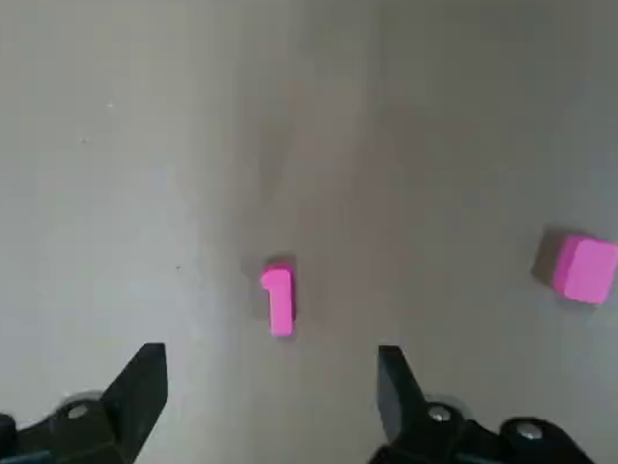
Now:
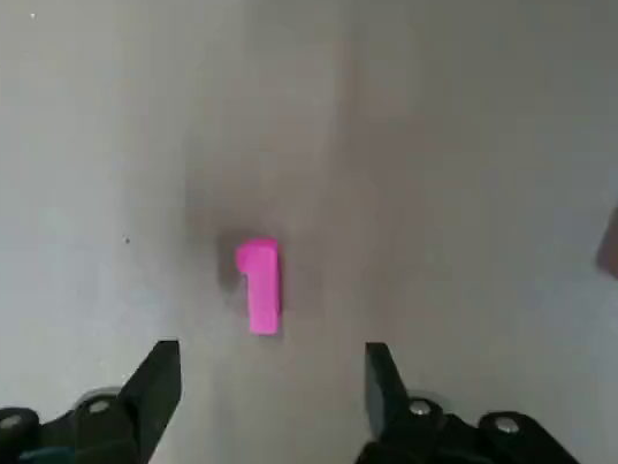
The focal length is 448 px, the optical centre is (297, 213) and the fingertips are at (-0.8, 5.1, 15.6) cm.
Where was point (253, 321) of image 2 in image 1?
[273, 326]
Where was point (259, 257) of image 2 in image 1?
[278, 276]
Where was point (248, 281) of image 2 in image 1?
[269, 295]
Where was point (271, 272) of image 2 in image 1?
[287, 287]
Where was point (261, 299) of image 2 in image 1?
[280, 308]
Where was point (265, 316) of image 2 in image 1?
[282, 321]
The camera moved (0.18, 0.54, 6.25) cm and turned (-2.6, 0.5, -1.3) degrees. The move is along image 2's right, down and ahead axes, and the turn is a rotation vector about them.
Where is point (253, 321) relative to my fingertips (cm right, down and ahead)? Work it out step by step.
Same point in image 1: (273, 326)
Lens distortion: small
Corrected for the turn = (273, 326) rotated by (2.6, -0.5, 1.3) degrees = (267, 304)
Shift in y = 304 - 321 = -17 px
Pixels from centre = 304 - 213 = 91 px
Depth = (focal length · move down - pixels from centre · move ahead) / shift = (448 · 0.54 - 91 · 6.25) / (-17) = (241.92 - 568.75) / (-17) = -326.83 / (-17) = 19.2 cm
Right of the camera = (x - centre x) · depth / focal length = (253 - 297) · 19.2 / 448 = -1.9 cm
Down from the camera = (y - centre y) · depth / focal length = (321 - 213) · 19.2 / 448 = 4.6 cm
Offset = (right, down, depth) - fingertips = (-1.9, 4.6, 19.2) - (-0.8, 5.1, 15.6) = (-1.1, -0.5, 3.6) cm
Would the fingertips close on that exact spot? no
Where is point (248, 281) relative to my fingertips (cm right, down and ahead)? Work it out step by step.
Same point in image 1: (269, 295)
Lens distortion: small
Corrected for the turn = (269, 295) rotated by (2.6, -0.5, 1.3) degrees = (264, 273)
Shift in x = 264 - 248 = 16 px
Pixels from centre = 264 - 297 = -33 px
Depth = (focal length · move right - pixels from centre · move ahead) / shift = (448 · 0.18 - (-33) · 6.25) / 16 = (80.64 - (-206.25)) / 16 = 286.89 / 16 = 17.9 cm
Right of the camera = (x - centre x) · depth / focal length = (248 - 297) · 17.9 / 448 = -2.0 cm
Down from the camera = (y - centre y) · depth / focal length = (281 - 213) · 17.9 / 448 = 2.7 cm
Offset = (right, down, depth) - fingertips = (-2.0, 2.7, 17.9) - (-0.8, 5.1, 15.6) = (-1.2, -2.4, 2.3) cm
Would the fingertips close on that exact spot? no
